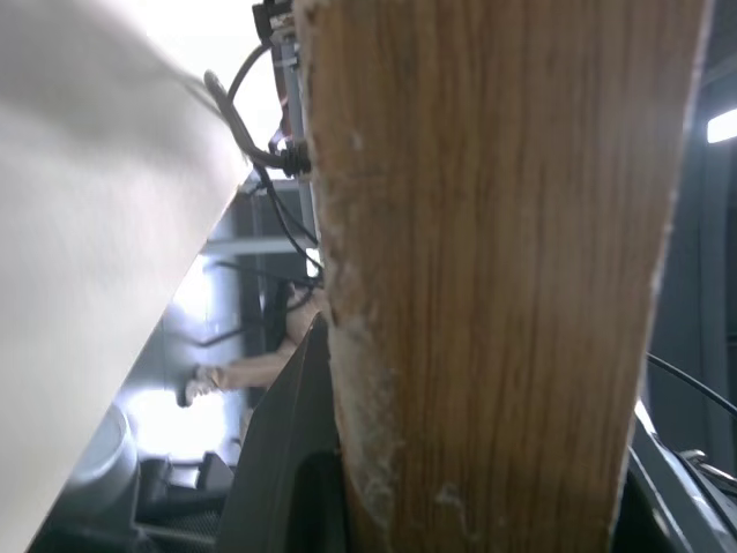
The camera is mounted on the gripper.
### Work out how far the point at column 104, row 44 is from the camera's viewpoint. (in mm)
Approx. 192 mm

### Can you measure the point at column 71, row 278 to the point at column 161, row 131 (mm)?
Approx. 105 mm

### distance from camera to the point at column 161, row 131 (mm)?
Approx. 238 mm

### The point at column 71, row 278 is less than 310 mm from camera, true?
Yes

